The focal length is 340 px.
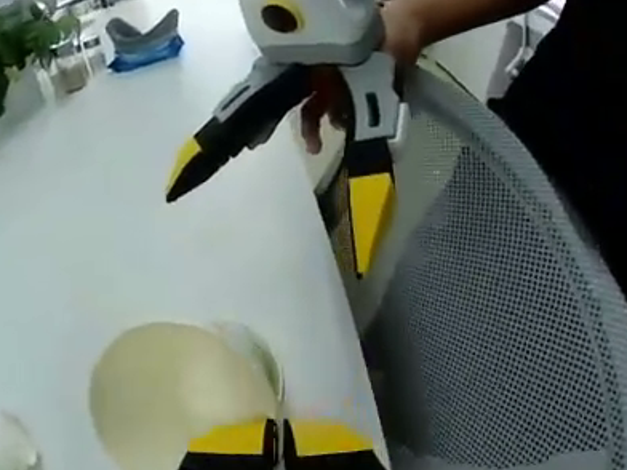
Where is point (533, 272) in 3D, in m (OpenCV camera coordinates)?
(0.156, 0.023, 0.202)

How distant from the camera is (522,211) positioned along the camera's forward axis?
212 mm

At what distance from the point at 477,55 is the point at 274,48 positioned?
2.632m

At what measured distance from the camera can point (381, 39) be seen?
19.8 centimetres

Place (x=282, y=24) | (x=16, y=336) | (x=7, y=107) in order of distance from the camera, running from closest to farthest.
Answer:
(x=282, y=24) → (x=16, y=336) → (x=7, y=107)

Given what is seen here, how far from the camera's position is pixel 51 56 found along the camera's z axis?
0.502 meters

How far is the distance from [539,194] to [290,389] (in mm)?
235

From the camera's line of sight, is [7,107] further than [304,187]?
Yes

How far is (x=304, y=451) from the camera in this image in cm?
8.3

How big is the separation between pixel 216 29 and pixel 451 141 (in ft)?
2.599

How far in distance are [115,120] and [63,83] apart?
0.289 meters

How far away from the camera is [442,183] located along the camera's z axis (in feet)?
0.937

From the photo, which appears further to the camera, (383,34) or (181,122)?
(181,122)

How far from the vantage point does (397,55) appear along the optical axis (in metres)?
0.222

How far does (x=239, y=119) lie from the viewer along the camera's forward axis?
9.10 inches

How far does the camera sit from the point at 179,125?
1.514 feet

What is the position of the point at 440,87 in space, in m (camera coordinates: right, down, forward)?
(0.111, -0.126, 0.256)

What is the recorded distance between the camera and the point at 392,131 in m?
0.172

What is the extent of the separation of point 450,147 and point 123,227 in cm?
34.1

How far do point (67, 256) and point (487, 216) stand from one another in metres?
0.417

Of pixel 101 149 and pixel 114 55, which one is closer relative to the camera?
pixel 101 149

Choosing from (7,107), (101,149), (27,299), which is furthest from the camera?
(7,107)

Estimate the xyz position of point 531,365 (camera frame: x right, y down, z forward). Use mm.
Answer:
(160, 88, 192)
